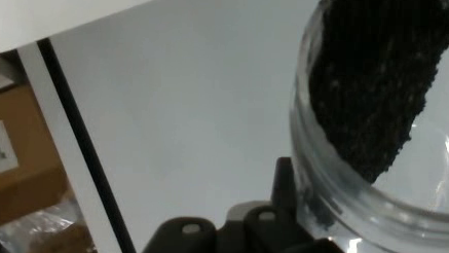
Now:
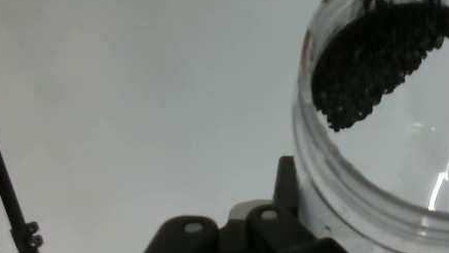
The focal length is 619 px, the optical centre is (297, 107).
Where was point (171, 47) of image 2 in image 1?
[270, 107]
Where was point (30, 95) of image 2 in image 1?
[145, 163]
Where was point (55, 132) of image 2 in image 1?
[170, 196]
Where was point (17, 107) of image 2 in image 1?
[135, 176]
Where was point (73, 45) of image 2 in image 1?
[181, 114]
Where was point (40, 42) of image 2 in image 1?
[151, 114]
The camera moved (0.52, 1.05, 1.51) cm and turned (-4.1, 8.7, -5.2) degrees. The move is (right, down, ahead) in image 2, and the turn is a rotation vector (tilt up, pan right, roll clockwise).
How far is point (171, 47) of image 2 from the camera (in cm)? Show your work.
In image 1: (270, 107)
Lens distortion: small
Corrected for the turn = (270, 107) rotated by (4.1, -8.7, 5.2) degrees = (177, 55)
Parallax in y = 55 - 47 = 8 px, too small to triangulate
Depth by eye ≈ 96.3 cm
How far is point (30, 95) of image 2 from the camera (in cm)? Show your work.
In image 1: (145, 163)
Lens distortion: small
Corrected for the turn = (145, 163) rotated by (4.1, -8.7, 5.2) degrees = (39, 101)
Parallax in x = 39 - 30 = 9 px, too small to triangulate
Depth by eye ≈ 96.8 cm
